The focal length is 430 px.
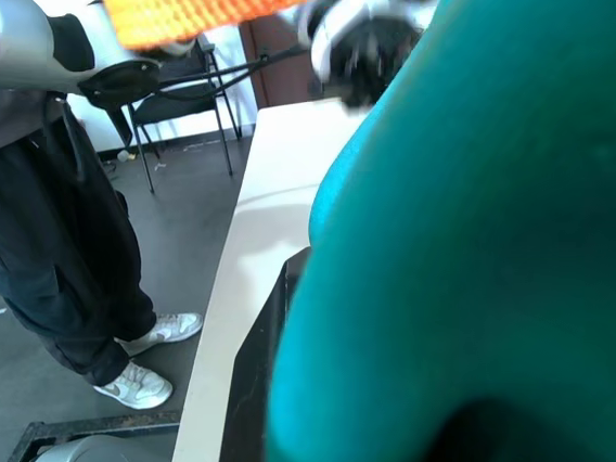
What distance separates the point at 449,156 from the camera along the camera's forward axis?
4.6cm

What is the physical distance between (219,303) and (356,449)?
366 mm

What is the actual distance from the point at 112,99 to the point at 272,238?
0.713 feet

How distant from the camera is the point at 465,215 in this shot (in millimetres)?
46

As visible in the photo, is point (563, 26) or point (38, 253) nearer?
point (563, 26)

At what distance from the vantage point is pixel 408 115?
5.0 centimetres

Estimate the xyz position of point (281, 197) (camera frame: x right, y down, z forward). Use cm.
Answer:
(-3.4, -4.2, 54.7)

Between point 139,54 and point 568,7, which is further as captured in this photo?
point 139,54

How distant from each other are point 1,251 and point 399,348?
3.370 ft

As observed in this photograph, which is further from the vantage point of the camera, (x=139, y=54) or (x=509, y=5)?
(x=139, y=54)

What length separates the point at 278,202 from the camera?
54.0cm

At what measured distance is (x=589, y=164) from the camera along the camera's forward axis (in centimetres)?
4.6

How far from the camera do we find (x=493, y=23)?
45 millimetres

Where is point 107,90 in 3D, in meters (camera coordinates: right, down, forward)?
(-0.159, -0.112, 0.333)

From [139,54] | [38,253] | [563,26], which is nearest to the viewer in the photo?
[563,26]

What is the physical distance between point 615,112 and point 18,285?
1096 mm

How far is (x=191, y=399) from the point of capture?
1.048 ft

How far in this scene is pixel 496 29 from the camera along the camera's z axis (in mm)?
45

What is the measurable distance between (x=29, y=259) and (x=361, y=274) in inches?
40.77

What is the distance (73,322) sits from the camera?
103.7 centimetres

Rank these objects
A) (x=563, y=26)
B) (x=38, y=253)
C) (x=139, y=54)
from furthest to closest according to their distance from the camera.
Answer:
(x=38, y=253) > (x=139, y=54) > (x=563, y=26)

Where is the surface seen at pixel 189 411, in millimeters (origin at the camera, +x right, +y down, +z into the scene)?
(-87, 132, 311)
